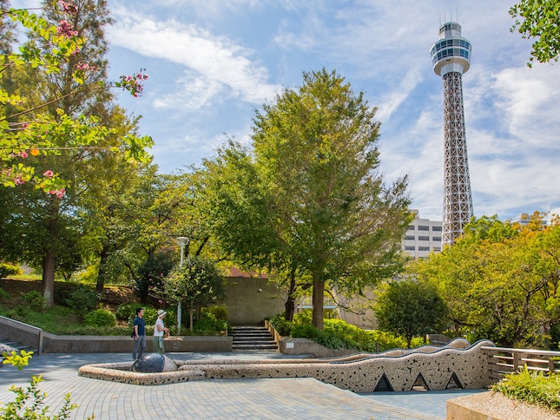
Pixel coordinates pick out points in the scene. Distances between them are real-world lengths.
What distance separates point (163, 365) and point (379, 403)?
212 inches

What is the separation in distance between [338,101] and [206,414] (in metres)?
16.7

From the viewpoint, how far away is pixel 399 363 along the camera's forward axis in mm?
13922

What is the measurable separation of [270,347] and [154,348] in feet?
26.1

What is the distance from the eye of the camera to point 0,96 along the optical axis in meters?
4.78

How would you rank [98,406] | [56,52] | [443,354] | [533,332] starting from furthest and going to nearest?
[533,332], [443,354], [98,406], [56,52]

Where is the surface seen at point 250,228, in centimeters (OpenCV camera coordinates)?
(-114, 77, 1920)

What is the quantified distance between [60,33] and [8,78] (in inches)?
761

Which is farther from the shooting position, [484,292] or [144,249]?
[144,249]

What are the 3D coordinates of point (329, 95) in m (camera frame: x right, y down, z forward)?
(2.43, -5.48, 21.67)

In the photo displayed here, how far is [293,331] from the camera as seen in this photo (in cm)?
2044

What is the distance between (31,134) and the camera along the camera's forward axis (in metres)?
4.74

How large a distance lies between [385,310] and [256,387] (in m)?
12.0

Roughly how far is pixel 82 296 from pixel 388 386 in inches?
606

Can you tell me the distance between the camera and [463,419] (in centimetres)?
592

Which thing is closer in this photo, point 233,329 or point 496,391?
point 496,391

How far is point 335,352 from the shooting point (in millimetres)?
18790

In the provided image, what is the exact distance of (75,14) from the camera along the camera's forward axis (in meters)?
4.65

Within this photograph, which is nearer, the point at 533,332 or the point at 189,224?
the point at 533,332

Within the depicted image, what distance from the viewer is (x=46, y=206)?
22172 mm

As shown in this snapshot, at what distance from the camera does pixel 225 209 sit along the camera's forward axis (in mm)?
19700

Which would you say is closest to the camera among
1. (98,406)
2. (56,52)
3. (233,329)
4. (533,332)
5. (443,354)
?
(56,52)

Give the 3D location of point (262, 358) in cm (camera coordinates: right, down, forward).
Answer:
(-56, 542, 1688)
